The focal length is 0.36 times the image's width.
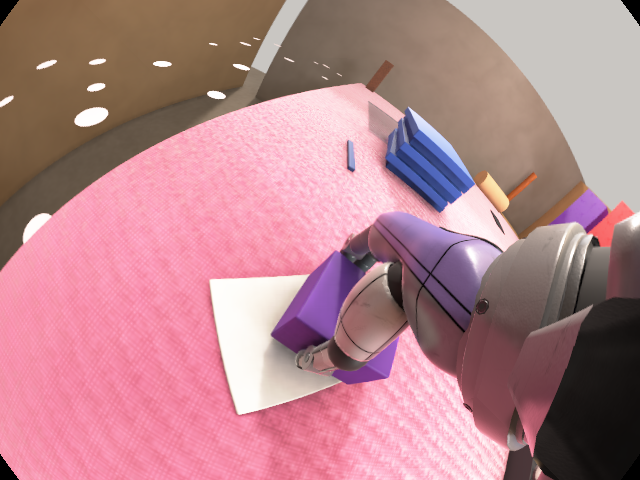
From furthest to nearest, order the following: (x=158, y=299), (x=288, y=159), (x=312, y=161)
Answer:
(x=312, y=161), (x=288, y=159), (x=158, y=299)

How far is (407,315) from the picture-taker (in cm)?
7.5

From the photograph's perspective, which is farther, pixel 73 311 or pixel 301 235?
pixel 301 235

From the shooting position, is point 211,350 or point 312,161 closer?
point 211,350

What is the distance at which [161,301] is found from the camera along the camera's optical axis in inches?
5.71

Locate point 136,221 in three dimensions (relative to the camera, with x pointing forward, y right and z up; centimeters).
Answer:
(16.4, -16.7, 1.7)

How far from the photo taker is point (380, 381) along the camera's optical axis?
0.201 metres

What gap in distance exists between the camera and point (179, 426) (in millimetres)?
100

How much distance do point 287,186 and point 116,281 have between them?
9.02 inches

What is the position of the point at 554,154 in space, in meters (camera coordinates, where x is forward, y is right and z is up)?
(1.426, 2.483, 0.905)

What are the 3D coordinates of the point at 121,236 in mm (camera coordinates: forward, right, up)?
(149, -172, 3)

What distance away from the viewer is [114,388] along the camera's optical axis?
89mm

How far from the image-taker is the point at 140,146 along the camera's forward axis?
1.059 m

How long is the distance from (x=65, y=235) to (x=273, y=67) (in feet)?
8.267

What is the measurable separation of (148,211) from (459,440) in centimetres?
46.3

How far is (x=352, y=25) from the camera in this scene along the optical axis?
1440 millimetres

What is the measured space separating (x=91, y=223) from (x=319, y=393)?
0.252 m

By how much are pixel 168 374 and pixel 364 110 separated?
994 millimetres

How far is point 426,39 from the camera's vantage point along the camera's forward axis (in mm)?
1333

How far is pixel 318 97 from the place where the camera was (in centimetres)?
63.0

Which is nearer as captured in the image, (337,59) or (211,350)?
(211,350)

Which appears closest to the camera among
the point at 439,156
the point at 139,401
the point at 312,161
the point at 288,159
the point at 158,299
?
the point at 139,401

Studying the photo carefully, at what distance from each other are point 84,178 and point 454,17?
292.2cm
